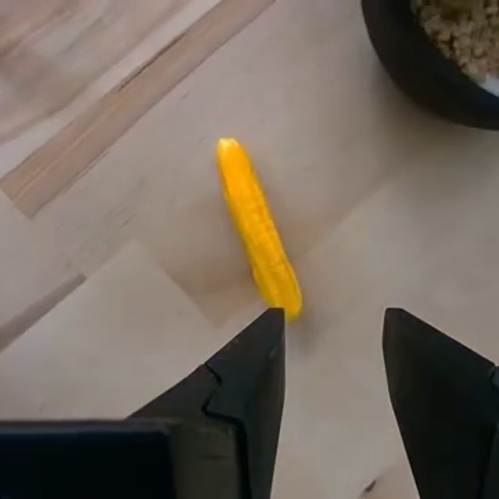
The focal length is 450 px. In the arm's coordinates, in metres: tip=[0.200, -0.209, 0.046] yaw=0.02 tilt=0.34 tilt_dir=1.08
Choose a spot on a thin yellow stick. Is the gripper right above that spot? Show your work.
Thin yellow stick: pixel (257, 226)
Spot straight below the gripper: (301, 294)
Offset right in the image ≈ -0.017 m
Offset up in the image ≈ 0.025 m
Image right, in the arm's axes = (cos(yaw), sin(yaw)) = (cos(0.02), sin(0.02)) = (1.000, 0.020)
Image up, in the arm's axes = (-sin(yaw), cos(yaw)) = (-0.020, 1.000)
Move = offset right * image right + offset up * image up = -0.017 * (1.000, 0.020) + 0.025 * (-0.020, 1.000) = (-0.018, 0.025) m
New position = tip + move = (0.200, -0.209) + (-0.018, 0.025) = (0.182, -0.184) m
Distance to move = sqrt((-0.018)^2 + 0.025^2) = 0.031 m
Lined up (within 0.02 m)? 0.031 >= 0.02, so no
